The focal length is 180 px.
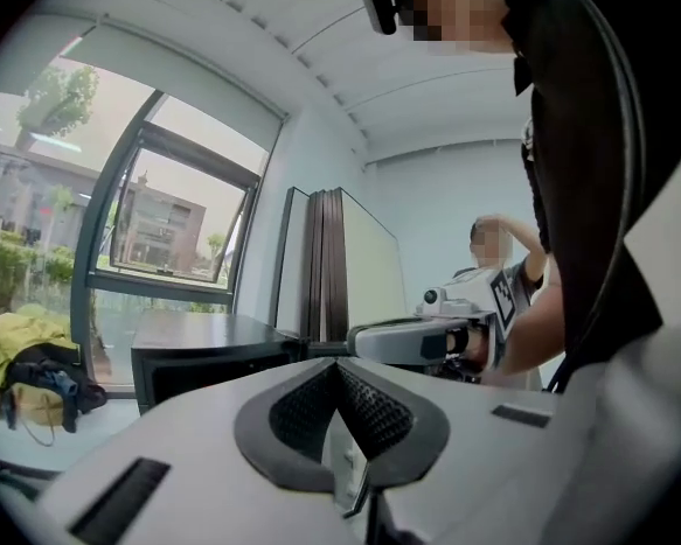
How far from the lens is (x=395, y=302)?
1305mm

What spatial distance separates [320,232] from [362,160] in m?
1.45

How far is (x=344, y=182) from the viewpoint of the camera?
1.57 meters

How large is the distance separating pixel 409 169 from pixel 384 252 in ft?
3.63

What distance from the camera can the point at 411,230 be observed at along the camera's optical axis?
63.30 inches

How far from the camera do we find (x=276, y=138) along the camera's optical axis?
1.20 metres

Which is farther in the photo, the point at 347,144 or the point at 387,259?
the point at 347,144

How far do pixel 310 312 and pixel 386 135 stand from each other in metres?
2.00

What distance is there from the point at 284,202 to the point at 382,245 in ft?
2.50

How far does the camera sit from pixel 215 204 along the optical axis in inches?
41.16

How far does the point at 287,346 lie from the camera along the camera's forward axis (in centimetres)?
41.6

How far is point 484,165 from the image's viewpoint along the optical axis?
1.27 metres

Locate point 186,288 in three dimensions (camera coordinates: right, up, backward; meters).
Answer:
(-0.927, -0.094, -0.849)

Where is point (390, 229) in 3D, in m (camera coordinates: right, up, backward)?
(0.508, 0.439, -1.730)

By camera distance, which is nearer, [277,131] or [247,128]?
[247,128]

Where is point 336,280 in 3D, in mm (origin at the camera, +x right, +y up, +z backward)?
(-17, -40, -851)

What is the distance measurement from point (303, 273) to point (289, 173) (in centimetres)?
70.2

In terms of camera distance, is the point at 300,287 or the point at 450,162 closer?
the point at 300,287

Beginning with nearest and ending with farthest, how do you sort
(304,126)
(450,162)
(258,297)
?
(258,297)
(304,126)
(450,162)

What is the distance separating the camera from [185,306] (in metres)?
0.89

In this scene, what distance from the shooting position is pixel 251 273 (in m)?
1.00

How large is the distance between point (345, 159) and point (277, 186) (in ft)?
3.10

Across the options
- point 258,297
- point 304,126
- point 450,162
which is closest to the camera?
point 258,297
